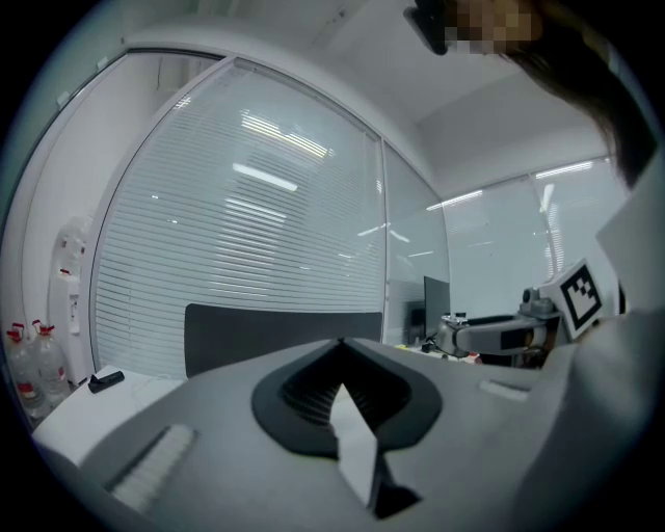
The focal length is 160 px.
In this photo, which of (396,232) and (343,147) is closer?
(343,147)

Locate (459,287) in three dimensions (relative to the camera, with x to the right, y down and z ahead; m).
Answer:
(1.406, 0.266, 1.470)

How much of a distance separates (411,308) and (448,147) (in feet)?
6.419

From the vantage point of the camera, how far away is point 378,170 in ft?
3.195

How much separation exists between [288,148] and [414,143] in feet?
5.647

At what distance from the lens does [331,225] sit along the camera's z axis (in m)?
0.672

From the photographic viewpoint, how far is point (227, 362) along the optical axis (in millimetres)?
352

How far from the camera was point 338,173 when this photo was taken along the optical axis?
736 millimetres

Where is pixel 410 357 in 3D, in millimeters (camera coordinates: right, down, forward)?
(43, 54, 76)

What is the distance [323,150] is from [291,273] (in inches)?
25.60

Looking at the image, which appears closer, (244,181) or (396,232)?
(244,181)

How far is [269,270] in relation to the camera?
494 millimetres

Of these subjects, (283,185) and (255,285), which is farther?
(283,185)

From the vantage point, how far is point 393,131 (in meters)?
1.197

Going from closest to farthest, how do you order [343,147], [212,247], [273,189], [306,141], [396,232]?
[212,247] < [273,189] < [306,141] < [343,147] < [396,232]

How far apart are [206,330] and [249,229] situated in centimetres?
33.5

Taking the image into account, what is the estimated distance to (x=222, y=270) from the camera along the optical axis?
0.409 meters

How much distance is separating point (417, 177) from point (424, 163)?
40.9 centimetres

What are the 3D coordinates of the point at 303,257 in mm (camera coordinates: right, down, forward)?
(-115, -25, 576)

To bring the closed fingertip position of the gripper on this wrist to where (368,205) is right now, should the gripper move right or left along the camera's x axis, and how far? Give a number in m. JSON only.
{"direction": "right", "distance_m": 0.183}

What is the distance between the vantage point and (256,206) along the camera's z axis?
487 millimetres

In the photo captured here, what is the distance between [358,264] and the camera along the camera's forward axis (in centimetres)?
74.3

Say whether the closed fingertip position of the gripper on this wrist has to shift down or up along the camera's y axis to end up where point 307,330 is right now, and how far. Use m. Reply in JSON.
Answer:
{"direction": "down", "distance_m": 0.179}

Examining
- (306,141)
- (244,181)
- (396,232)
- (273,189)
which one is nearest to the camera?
(244,181)

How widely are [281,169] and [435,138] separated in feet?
7.160

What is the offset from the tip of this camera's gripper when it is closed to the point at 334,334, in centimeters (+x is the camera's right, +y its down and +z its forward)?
(-1.0, 21.8, 46.1)

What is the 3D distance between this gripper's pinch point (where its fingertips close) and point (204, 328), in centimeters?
44.4
